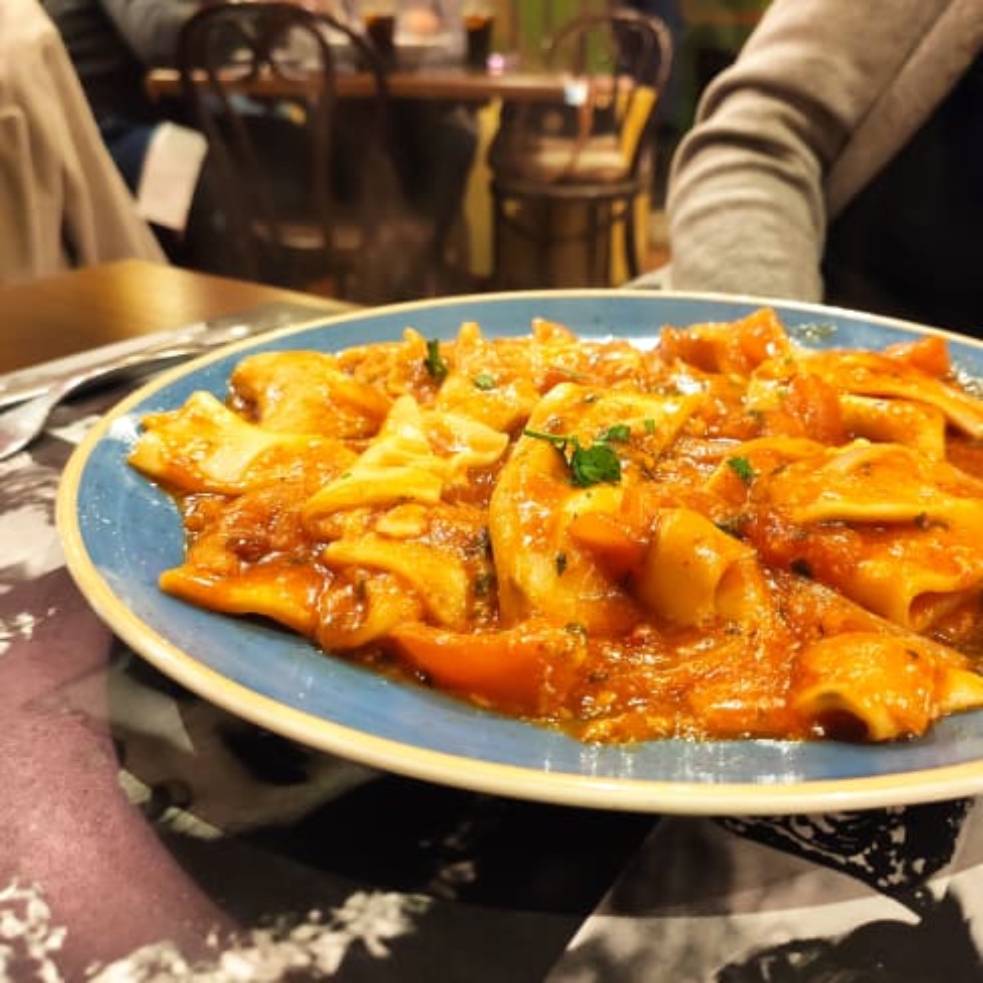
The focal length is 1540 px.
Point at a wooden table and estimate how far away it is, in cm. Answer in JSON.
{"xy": [399, 83], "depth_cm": 383.4}
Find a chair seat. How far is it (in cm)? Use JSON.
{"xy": [569, 162], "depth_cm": 422.6}
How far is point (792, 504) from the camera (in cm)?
203.5
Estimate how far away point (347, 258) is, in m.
3.767
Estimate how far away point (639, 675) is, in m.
1.953
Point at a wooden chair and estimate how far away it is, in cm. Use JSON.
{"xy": [581, 158], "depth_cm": 427.3}
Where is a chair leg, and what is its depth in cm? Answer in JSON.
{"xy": [631, 240], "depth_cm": 452.8}
